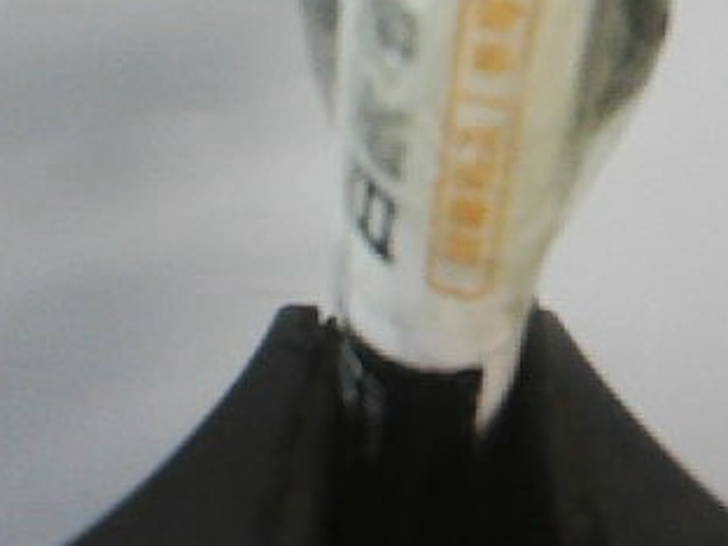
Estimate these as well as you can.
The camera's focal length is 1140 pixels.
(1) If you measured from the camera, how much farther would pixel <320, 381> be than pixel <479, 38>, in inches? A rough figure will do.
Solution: 1 inch.
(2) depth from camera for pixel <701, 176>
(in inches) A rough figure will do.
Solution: 9 inches.
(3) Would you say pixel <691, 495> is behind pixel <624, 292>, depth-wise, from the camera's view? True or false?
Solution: False.
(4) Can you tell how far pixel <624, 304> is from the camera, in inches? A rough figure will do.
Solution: 10 inches.
